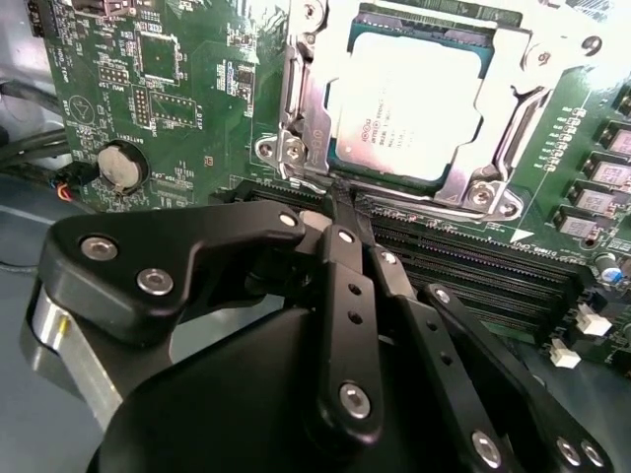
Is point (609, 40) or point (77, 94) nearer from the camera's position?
point (609, 40)

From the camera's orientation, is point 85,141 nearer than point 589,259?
No

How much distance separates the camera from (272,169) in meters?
0.159

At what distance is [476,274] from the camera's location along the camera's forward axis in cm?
15.9

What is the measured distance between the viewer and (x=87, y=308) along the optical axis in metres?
0.068

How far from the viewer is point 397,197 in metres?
0.149

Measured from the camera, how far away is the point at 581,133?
0.123m

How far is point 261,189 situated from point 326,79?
53 millimetres

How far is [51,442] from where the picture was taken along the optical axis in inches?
4.75

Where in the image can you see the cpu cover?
[513,59]

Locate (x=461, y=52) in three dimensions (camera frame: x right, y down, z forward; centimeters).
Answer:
(4.3, -5.3, 11.3)

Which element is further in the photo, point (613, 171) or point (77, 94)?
point (77, 94)

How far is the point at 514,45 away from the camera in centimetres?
11.1

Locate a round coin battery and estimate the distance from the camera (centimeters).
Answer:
(121,166), 17.0 centimeters

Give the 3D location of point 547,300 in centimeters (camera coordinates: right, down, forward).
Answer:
(9.4, 2.6, 15.6)

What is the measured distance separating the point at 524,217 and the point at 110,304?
13.7cm

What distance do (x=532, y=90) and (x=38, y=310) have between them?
13.8 cm

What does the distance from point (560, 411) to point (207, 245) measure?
0.087m

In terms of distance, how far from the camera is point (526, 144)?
0.407ft
